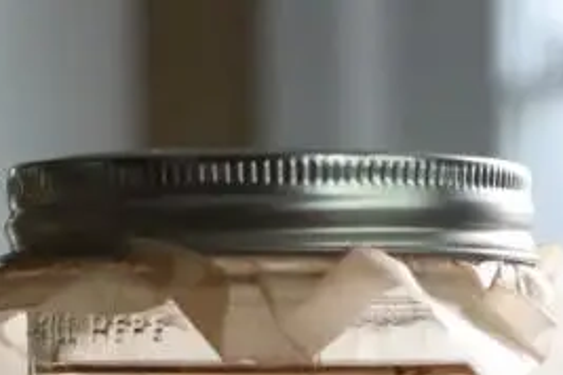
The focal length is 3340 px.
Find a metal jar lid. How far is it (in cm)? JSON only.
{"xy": [270, 203], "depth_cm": 54.2}
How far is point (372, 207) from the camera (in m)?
0.55
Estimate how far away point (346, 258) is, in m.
0.54
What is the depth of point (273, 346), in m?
0.55
